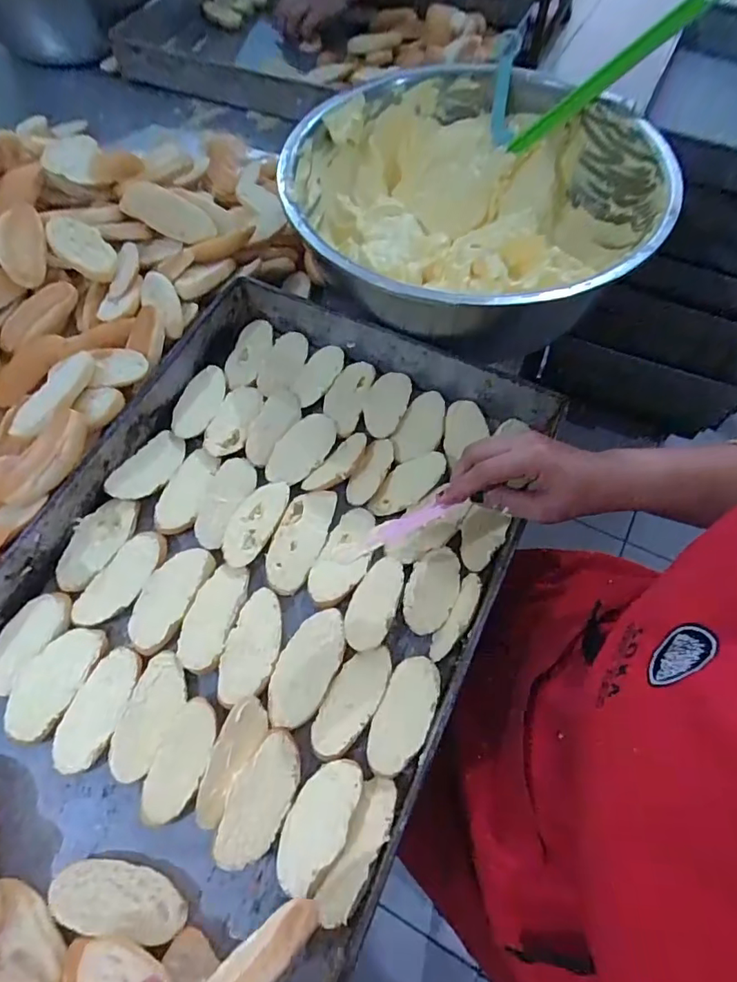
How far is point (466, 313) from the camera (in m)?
0.518
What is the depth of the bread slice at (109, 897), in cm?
35.8
